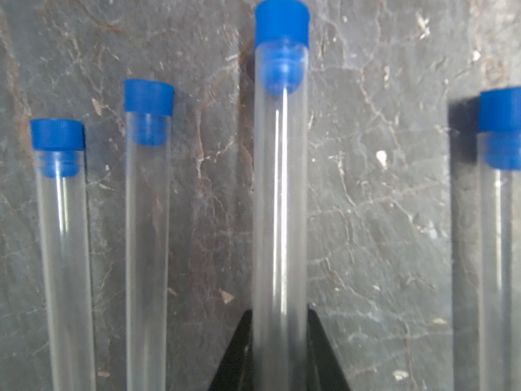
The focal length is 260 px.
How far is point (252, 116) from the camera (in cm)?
9.5
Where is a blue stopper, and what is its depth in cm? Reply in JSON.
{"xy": [149, 97], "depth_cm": 9.1}
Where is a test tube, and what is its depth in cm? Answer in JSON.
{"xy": [58, 134], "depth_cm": 9.9}
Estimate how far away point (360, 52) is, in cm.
8.6
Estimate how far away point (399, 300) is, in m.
0.09
